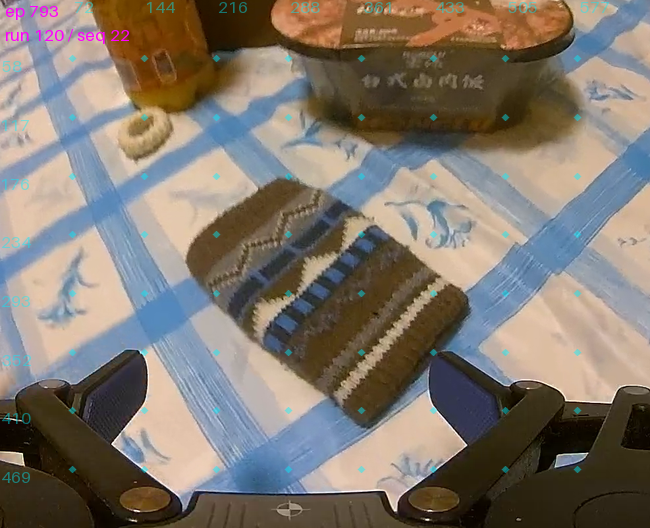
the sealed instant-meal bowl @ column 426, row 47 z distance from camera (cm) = 26.9
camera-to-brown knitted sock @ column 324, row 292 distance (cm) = 25.7
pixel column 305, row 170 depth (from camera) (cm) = 34.0
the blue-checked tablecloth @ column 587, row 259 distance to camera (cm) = 26.7
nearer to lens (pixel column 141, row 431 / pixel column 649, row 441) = pixel column 649, row 441
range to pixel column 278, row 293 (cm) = 26.3
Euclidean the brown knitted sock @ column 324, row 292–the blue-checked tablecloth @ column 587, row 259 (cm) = 16.0
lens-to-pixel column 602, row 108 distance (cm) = 33.7
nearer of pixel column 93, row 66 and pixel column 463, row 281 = pixel column 463, row 281
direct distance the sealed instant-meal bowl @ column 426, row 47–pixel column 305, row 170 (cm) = 12.1
